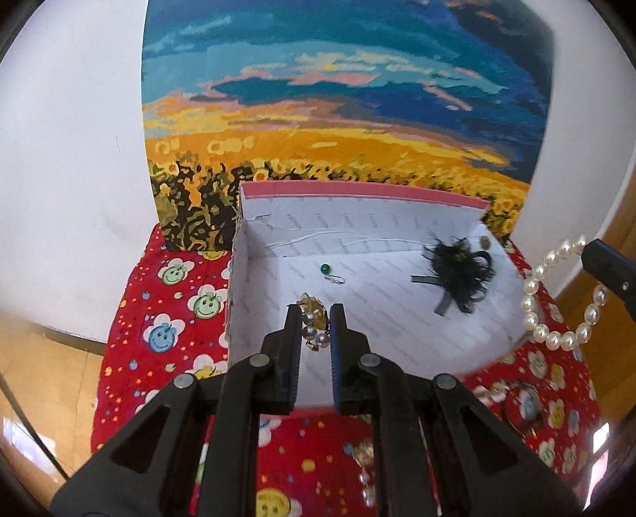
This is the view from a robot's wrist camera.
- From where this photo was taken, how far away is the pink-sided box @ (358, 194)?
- Approximately 213 mm
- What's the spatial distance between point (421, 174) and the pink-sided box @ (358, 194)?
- Approximately 81 mm
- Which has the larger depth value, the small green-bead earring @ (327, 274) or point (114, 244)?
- Point (114, 244)
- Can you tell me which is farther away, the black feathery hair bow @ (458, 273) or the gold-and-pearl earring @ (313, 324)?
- The black feathery hair bow
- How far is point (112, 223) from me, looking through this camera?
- Approximately 264 mm
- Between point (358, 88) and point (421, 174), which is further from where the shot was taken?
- Point (421, 174)
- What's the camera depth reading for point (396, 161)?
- Approximately 220 mm
